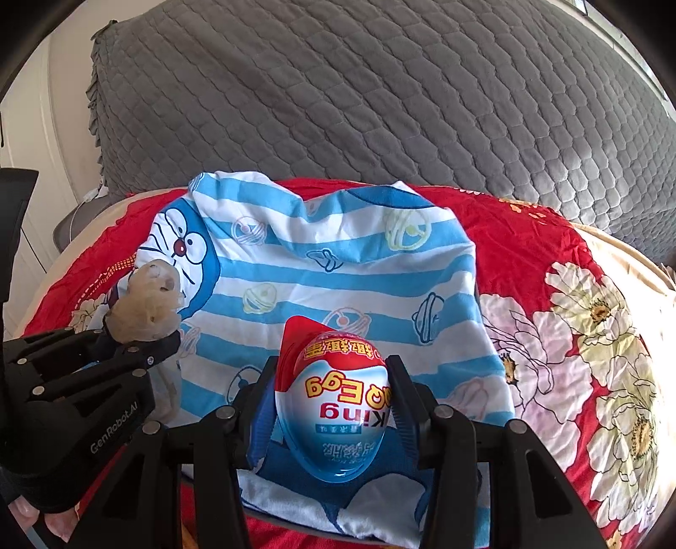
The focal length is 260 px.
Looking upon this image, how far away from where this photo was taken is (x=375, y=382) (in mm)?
89

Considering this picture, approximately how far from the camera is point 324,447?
0.263ft

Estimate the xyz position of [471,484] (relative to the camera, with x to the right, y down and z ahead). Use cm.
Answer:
(3.0, 4.4, 4.1)

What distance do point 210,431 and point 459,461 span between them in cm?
6.8

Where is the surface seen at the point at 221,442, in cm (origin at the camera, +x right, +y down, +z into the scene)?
(-3.2, 4.1, 5.6)

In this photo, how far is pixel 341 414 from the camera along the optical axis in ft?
0.270

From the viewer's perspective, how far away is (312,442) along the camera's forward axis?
8.1 centimetres

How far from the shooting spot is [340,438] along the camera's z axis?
0.081 metres

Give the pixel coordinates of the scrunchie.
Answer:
[145, 302]

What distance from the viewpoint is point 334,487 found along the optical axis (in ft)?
0.352

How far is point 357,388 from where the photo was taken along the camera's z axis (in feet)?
0.282

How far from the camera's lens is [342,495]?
0.106 meters

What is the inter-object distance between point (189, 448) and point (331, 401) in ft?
0.165

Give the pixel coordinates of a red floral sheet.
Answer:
(571, 304)
